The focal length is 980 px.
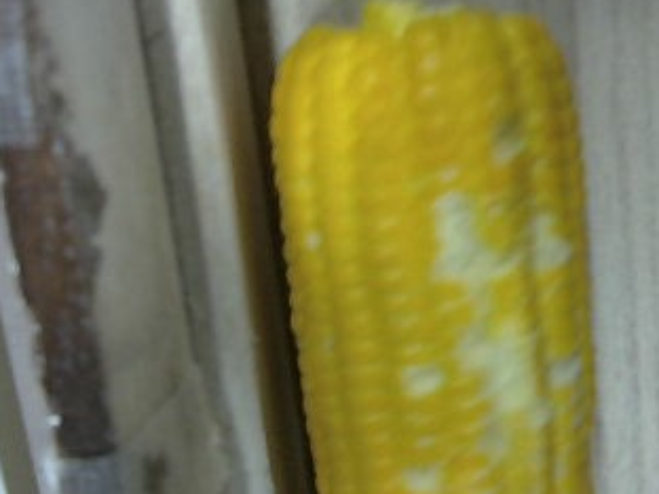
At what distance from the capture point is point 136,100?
0.14 metres

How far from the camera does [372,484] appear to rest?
0.536 ft

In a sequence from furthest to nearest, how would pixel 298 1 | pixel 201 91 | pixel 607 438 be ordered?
1. pixel 607 438
2. pixel 298 1
3. pixel 201 91

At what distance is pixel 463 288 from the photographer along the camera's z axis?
0.15 metres

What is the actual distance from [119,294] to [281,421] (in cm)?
5.0

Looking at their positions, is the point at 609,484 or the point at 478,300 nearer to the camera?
the point at 478,300

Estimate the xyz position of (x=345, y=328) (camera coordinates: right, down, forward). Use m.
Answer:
(0.003, 0.013, 0.158)

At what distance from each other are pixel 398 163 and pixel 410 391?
0.04 m

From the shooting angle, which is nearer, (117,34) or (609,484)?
(117,34)

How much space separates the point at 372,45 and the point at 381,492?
73 millimetres

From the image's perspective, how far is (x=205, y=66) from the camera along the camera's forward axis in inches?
5.87

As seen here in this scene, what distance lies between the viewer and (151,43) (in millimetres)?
145

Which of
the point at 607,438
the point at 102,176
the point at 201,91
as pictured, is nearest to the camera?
the point at 102,176

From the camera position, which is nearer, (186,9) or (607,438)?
(186,9)

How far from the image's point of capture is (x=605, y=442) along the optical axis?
0.679 ft

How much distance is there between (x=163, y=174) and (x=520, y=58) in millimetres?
57

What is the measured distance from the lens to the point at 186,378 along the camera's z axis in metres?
0.15

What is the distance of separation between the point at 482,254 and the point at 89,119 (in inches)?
2.36

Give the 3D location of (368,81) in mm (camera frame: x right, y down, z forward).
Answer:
(6, -25, 150)

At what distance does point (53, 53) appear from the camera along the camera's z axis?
11.8 centimetres

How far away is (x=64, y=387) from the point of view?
0.13m

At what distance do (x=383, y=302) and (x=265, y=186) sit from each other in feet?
0.11

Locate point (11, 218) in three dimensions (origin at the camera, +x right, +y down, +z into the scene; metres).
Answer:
(-0.038, -0.004, 0.124)
